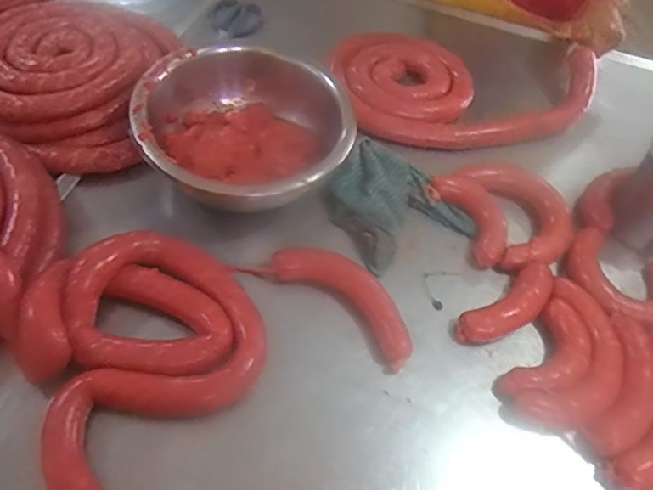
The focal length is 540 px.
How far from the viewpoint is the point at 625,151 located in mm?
1141

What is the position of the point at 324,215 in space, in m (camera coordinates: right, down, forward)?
(-0.004, -0.042, 0.773)

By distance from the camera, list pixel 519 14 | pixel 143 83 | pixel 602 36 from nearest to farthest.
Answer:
pixel 143 83
pixel 602 36
pixel 519 14

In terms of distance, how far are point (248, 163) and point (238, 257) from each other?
0.134 m

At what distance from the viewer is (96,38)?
2.624 feet

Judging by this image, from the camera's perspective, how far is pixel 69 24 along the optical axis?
81.0cm

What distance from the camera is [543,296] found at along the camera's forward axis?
69.5cm

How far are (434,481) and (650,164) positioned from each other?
1.723ft

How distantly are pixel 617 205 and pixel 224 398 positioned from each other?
620 millimetres

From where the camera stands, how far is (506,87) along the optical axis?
1.271 metres

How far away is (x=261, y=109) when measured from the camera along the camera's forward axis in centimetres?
84.8

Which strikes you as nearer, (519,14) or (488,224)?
(488,224)

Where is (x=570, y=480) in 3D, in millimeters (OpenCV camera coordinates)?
(268, 261, 606)

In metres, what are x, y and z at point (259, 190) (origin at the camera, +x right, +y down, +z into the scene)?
(-0.084, -0.066, 0.666)

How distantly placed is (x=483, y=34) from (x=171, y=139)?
801 mm

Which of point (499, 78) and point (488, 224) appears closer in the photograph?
point (488, 224)

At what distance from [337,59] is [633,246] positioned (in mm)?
542

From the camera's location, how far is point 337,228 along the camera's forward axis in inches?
30.22

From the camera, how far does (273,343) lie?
652mm

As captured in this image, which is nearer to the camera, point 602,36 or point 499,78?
point 602,36

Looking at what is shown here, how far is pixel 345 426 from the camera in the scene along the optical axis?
1.977 feet

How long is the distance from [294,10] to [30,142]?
66.5 centimetres

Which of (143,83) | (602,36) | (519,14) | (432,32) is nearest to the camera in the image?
(143,83)
